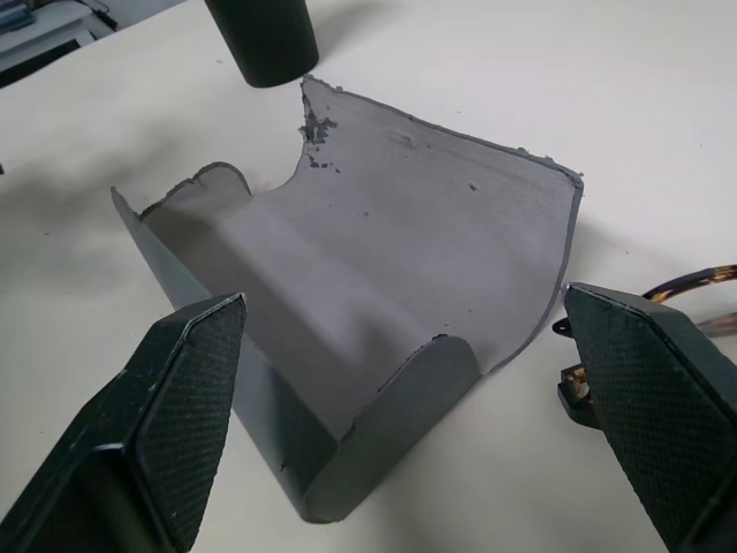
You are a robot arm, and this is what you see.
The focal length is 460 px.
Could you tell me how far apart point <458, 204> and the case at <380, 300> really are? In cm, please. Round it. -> 4 centimetres
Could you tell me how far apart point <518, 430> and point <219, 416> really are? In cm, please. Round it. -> 8 centimetres
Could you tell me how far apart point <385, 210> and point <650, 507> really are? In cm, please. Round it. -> 14 centimetres
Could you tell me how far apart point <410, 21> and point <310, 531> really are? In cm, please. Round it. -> 36 centimetres
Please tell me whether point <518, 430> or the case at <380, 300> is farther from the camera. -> The case at <380, 300>
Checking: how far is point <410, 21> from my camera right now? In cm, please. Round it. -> 35 centimetres
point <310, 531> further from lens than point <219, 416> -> Yes
